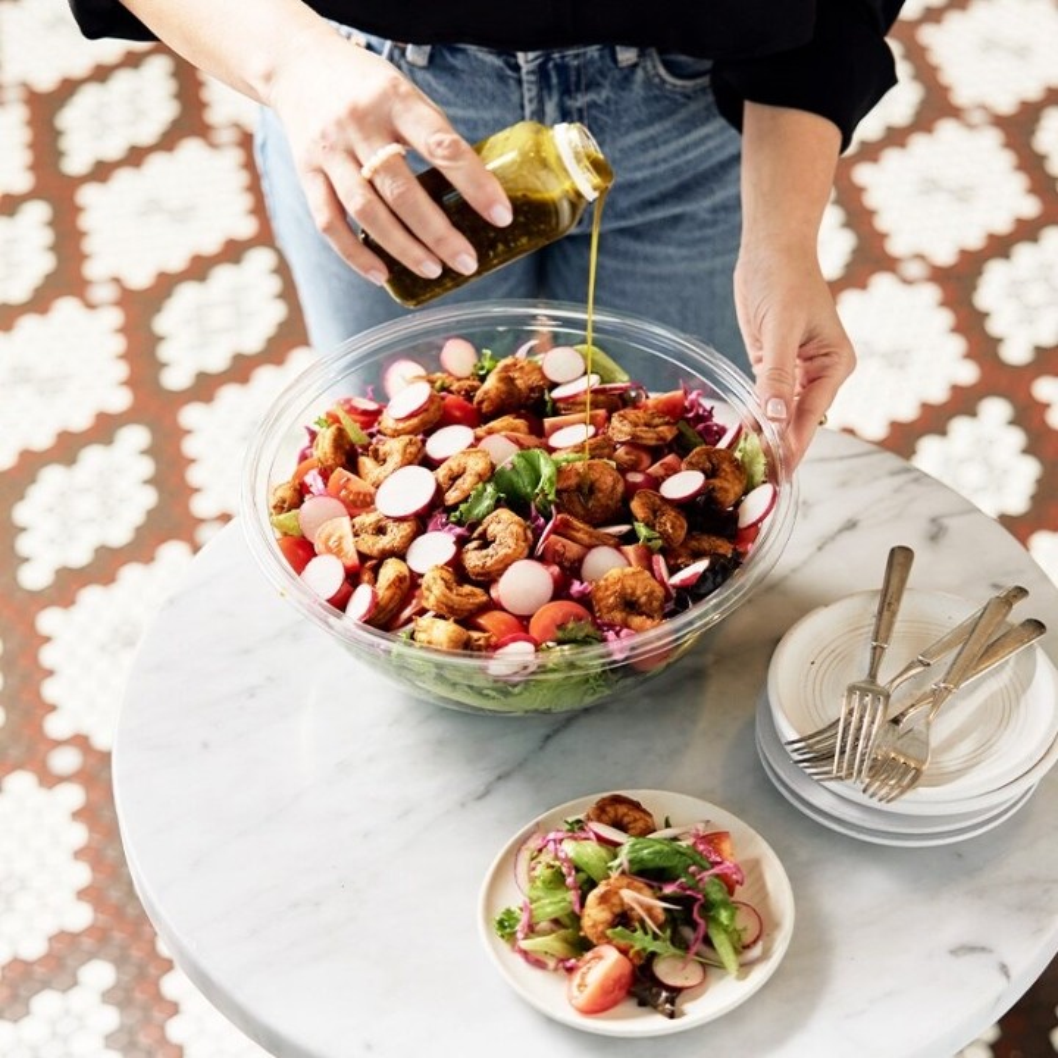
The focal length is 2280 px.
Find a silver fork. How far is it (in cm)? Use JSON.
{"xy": [926, 697], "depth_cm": 137.5}
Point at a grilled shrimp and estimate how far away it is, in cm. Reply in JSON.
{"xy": [619, 907], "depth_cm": 127.4}
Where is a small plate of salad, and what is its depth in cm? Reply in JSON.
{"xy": [635, 911], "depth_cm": 127.0}
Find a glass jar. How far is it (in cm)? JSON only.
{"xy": [531, 191], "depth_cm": 136.6}
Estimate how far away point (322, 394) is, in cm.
155.7
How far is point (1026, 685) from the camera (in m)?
1.395
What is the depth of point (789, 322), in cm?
149.5
